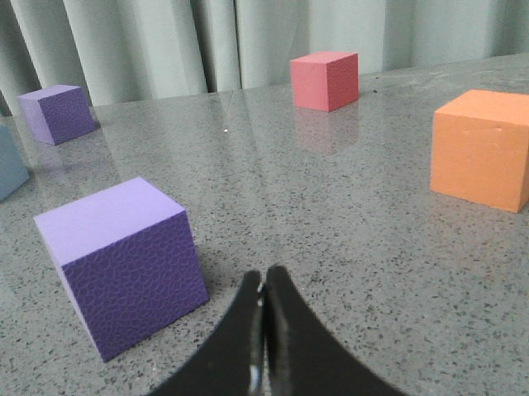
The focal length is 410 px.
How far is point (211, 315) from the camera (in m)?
0.22
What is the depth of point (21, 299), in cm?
25.3
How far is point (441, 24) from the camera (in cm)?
65.5
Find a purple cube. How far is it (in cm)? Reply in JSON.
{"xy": [125, 260], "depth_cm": 19.1}
